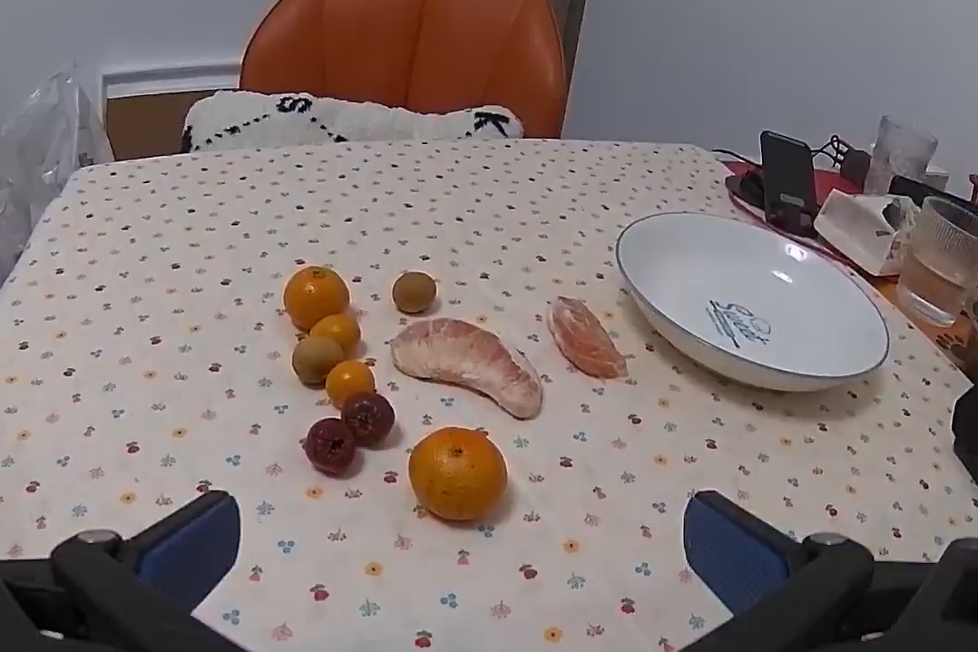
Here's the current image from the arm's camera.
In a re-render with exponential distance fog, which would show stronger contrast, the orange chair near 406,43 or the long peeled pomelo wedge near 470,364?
the long peeled pomelo wedge
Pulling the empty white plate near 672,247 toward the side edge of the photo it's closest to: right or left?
right
